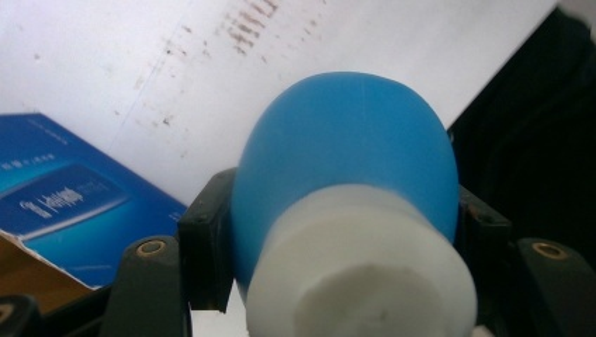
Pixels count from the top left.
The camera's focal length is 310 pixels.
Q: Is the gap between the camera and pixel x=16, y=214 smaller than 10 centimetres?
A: No.
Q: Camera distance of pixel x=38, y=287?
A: About 28.7 centimetres.
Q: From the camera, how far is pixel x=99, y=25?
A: About 32.6 centimetres.
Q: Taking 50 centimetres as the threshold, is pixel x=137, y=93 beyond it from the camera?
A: No.
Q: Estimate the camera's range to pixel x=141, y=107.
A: About 34.6 centimetres.
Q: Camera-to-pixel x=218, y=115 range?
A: About 34.5 centimetres.
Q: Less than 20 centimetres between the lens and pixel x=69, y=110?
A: No.
